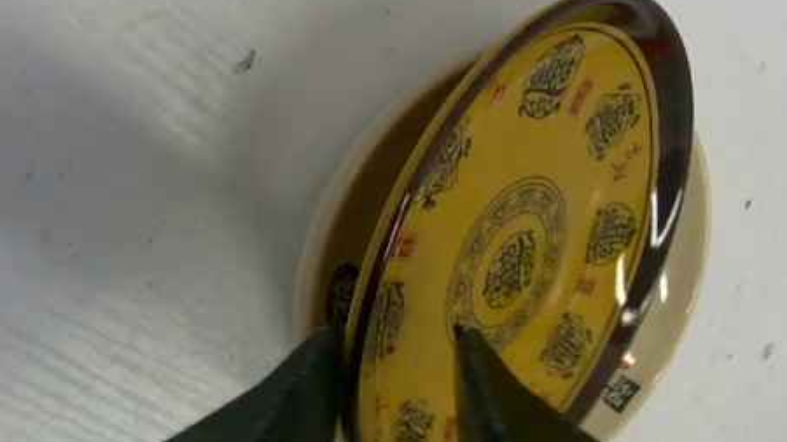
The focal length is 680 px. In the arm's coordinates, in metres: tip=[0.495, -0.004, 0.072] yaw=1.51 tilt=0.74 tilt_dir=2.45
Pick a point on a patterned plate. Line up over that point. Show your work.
Patterned plate: at (532, 240)
Going straight down, the gripper lands at: (306, 304)
Offset right in the image ≈ 0.066 m
Offset up in the image ≈ 0.015 m
Image right, in the arm's axes = (cos(yaw), sin(yaw)) = (cos(1.51), sin(1.51)) = (0.061, 0.998)
Image up, in the arm's axes = (-sin(yaw), cos(yaw)) = (-0.998, 0.061)
Move = offset right * image right + offset up * image up = 0.066 * (0.061, 0.998) + 0.015 * (-0.998, 0.061) = (-0.011, 0.067) m
Goal = tip + move = (0.495, -0.004) + (-0.011, 0.067) = (0.484, 0.063) m
Distance to move = sqrt((-0.011)^2 + 0.067^2) = 0.068 m
Lined up before the move (within 0.02 m)? 0.068 >= 0.02, so no
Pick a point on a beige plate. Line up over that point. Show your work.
Beige plate: at (693, 259)
Going straight down, the gripper lands at: (306, 304)
Offset right in the image ≈ 0.134 m
Offset up in the image ≈ 0.003 m
Image right, in the arm's axes = (cos(yaw), sin(yaw)) = (cos(1.51), sin(1.51)) = (0.061, 0.998)
Image up, in the arm's axes = (-sin(yaw), cos(yaw)) = (-0.998, 0.061)
Move = offset right * image right + offset up * image up = 0.134 * (0.061, 0.998) + 0.003 * (-0.998, 0.061) = (0.005, 0.134) m
Goal = tip + move = (0.495, -0.004) + (0.005, 0.134) = (0.500, 0.130) m
Distance to move = sqrt(0.005^2 + 0.134^2) = 0.134 m
Lined up before the move (within 0.02 m)? 0.134 >= 0.02, so no
